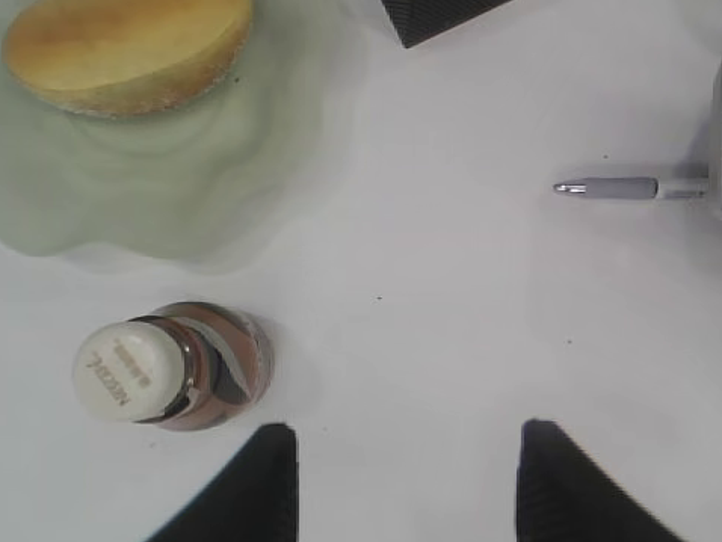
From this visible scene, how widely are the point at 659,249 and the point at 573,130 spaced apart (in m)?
0.081

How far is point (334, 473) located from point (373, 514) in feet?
0.098

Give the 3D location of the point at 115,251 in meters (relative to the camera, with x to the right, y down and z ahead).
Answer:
(-0.132, -0.010, 0.407)

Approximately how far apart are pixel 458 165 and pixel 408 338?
3.94 inches

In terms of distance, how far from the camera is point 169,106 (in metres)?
0.394

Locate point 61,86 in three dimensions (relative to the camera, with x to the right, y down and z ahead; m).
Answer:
(-0.140, -0.086, 0.358)

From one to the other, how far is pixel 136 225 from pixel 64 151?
56 mm

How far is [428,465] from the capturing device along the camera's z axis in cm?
39.5

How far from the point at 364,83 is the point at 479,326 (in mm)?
149

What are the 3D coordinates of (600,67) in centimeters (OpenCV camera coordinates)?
(13.4, -11.4, 41.5)

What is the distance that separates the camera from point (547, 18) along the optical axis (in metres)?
0.418

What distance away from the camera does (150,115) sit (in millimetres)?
409

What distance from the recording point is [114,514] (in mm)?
394

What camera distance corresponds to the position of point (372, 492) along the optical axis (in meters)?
0.394

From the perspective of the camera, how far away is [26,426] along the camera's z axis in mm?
399

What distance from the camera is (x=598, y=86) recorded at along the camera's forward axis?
41.4 centimetres

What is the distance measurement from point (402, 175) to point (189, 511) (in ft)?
1.091

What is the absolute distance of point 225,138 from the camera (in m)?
0.408
